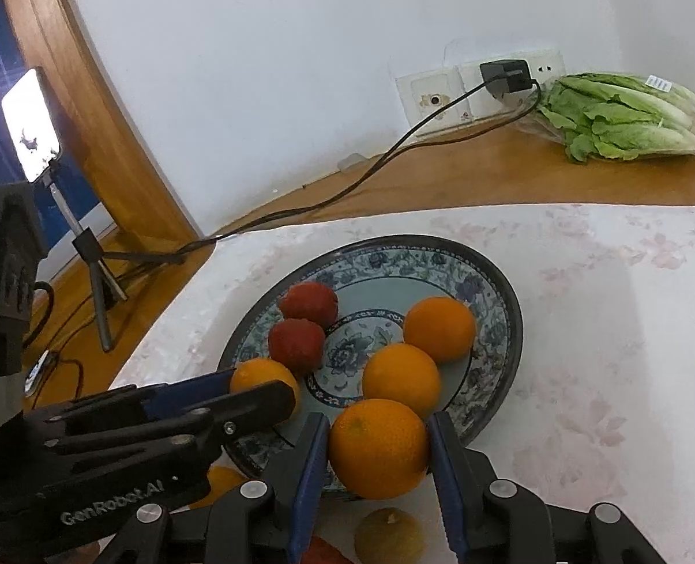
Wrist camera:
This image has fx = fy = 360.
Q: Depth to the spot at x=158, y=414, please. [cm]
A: 14.8
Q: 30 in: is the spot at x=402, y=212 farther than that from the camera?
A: No
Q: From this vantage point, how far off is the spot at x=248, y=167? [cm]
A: 45.0
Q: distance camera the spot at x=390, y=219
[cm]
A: 30.7
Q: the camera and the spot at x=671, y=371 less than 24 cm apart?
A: Yes
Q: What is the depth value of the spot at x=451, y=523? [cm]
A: 6.7
